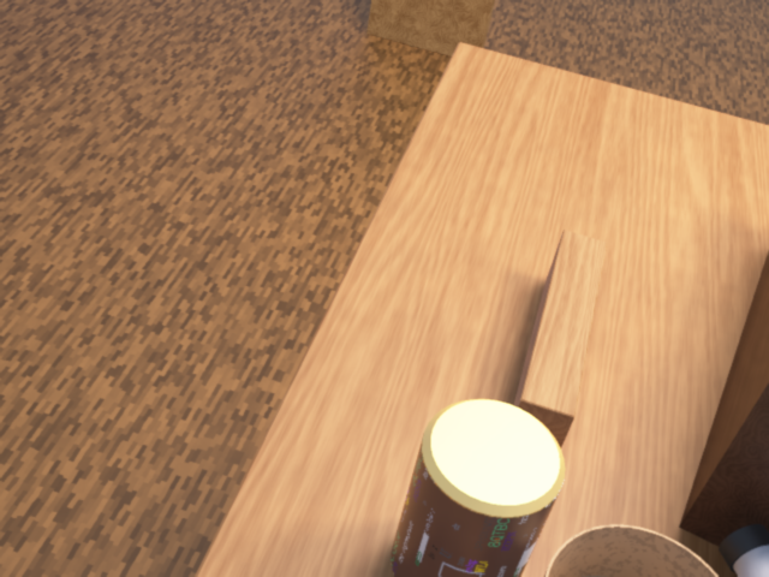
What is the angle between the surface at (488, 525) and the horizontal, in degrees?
about 90°
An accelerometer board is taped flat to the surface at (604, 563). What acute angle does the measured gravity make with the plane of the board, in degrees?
about 4°
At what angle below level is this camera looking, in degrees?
about 41°
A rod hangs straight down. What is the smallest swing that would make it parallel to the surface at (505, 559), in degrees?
about 0°
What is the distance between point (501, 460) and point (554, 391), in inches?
about 5.2 inches
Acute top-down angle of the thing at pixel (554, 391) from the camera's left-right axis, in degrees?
about 73°
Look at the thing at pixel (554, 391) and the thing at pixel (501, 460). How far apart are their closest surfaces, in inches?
about 2.3 inches
